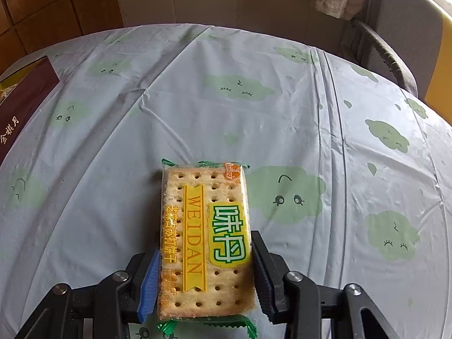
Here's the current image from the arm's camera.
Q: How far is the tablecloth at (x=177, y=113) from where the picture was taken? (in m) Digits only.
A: 0.178
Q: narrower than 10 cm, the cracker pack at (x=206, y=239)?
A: yes
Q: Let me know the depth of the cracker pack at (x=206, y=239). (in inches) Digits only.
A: 4.0
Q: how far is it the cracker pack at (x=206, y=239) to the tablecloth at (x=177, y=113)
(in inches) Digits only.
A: 4.7
